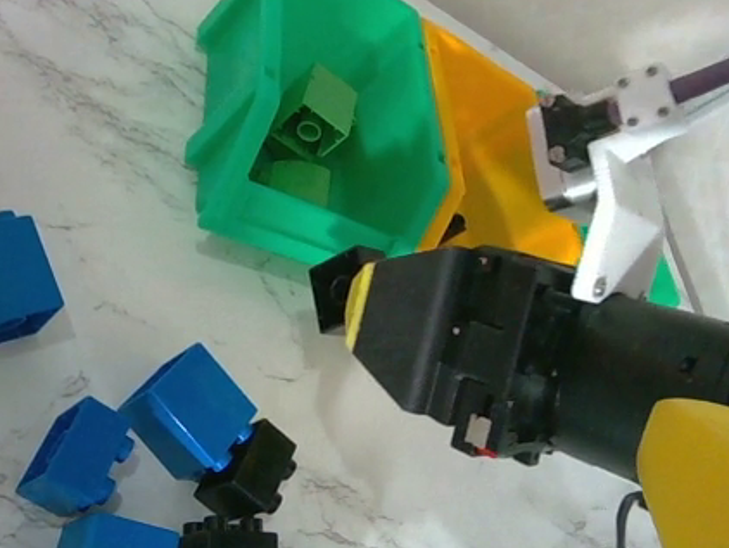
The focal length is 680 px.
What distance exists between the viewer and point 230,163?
0.299 meters

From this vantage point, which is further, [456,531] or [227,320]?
[456,531]

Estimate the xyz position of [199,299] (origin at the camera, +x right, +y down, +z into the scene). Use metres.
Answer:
(-0.080, 0.012, 0.321)

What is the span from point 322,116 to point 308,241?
0.220 ft

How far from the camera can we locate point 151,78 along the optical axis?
356 millimetres

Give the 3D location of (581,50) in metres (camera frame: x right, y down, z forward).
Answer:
(0.242, -0.251, 0.767)

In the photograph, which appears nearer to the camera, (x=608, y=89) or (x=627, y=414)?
(x=627, y=414)

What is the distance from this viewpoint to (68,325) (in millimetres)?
271

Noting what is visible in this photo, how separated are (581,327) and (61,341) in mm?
196

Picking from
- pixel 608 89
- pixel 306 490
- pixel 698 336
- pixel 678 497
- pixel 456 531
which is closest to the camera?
pixel 678 497

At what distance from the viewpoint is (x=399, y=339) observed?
0.798ft

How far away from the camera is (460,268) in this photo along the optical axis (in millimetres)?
233

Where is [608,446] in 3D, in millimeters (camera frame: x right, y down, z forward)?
(72, 51, 213)

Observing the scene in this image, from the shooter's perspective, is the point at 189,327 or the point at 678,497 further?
the point at 189,327

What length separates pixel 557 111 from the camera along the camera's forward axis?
23.7cm

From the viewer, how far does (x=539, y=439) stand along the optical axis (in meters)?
0.225

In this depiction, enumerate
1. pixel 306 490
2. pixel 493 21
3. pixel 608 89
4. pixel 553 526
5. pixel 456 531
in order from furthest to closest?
1. pixel 493 21
2. pixel 553 526
3. pixel 456 531
4. pixel 306 490
5. pixel 608 89

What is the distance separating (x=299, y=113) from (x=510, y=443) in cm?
21.4

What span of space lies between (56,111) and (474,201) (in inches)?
11.97

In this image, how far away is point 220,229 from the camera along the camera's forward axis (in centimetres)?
31.1

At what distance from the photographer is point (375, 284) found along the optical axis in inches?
10.07

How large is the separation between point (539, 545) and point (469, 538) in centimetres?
6.2

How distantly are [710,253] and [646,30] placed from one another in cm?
26.0
